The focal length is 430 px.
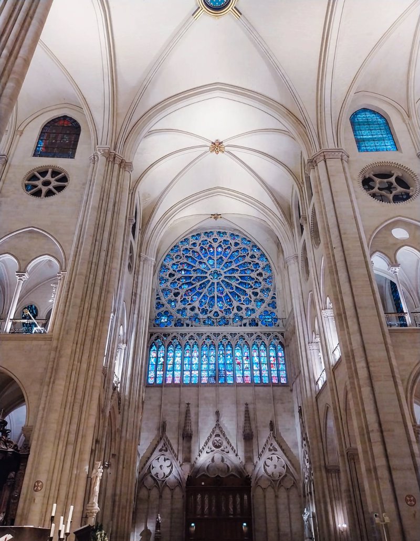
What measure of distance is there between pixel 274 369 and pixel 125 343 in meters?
8.17

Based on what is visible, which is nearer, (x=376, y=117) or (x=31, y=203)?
(x=31, y=203)

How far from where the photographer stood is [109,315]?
38.4ft

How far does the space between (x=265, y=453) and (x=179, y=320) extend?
7832 millimetres

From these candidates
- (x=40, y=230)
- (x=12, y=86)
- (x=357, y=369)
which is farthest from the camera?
(x=40, y=230)

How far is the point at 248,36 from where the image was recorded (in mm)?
14695

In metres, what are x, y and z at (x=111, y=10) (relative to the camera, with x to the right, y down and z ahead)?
(-3.13, -8.22, 13.62)

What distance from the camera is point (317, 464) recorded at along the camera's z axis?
1512 centimetres

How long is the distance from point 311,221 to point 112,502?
12.3 metres

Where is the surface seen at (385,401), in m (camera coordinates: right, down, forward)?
(3.91, 2.92, 9.62)

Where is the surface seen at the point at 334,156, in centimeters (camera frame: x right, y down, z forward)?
(397, -365, 1380)

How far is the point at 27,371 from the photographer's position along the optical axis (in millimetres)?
10742

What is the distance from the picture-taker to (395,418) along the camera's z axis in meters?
9.41

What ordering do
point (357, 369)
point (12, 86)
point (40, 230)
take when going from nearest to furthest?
1. point (12, 86)
2. point (357, 369)
3. point (40, 230)

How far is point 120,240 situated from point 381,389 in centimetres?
820

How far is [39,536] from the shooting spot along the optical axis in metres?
5.39

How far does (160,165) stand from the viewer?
19.1 meters

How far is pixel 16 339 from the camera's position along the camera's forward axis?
1120cm

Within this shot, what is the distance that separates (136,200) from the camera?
1912 cm

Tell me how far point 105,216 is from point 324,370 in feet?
29.7

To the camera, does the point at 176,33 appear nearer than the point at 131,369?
Yes

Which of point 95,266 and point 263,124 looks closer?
point 95,266

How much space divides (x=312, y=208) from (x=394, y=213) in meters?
3.49
